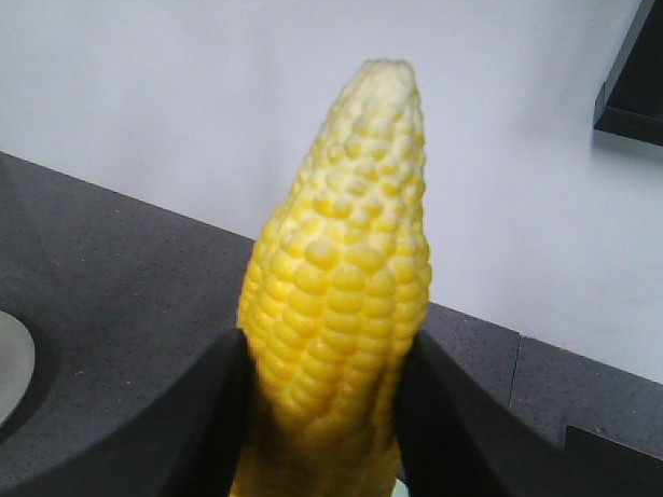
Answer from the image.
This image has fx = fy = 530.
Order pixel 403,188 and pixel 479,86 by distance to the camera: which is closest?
Pixel 403,188
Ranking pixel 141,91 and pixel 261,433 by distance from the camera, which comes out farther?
Pixel 141,91
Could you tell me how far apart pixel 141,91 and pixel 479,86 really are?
39.8 cm
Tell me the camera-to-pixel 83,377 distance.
55.2 cm
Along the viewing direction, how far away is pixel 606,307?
56.2 cm
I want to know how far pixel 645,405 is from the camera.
56.9 cm
